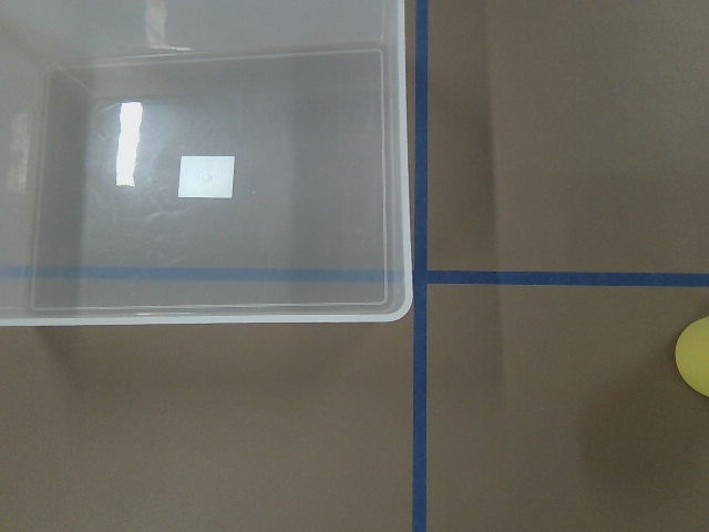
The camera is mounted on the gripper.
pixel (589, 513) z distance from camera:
366mm
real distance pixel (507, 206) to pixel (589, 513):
230mm
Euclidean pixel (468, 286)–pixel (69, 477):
341mm
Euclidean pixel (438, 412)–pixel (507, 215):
159mm
